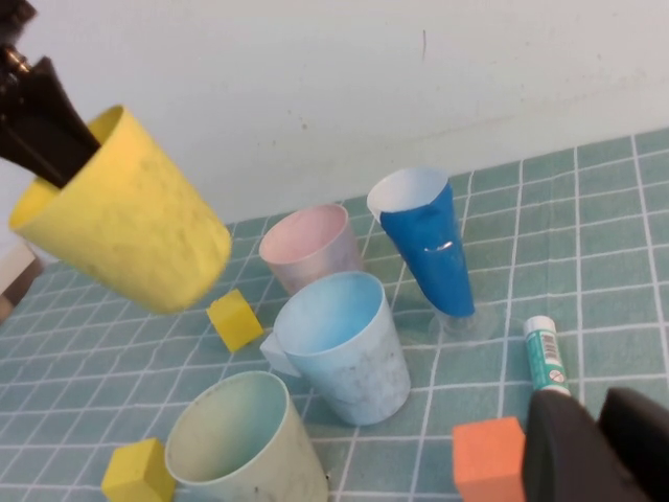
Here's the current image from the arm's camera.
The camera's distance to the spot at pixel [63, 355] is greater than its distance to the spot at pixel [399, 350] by 9.9 inches.
